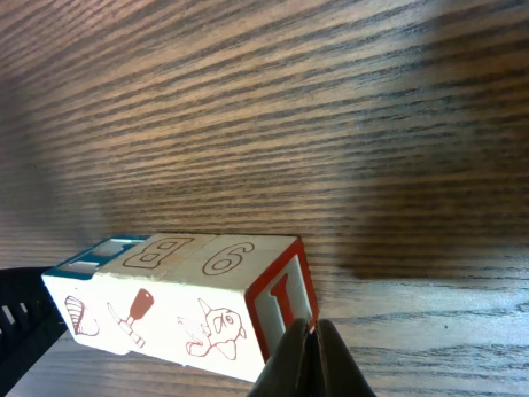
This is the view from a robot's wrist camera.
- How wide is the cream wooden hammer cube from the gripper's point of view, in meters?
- around 0.041 metres
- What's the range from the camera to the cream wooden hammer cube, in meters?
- around 0.098 metres
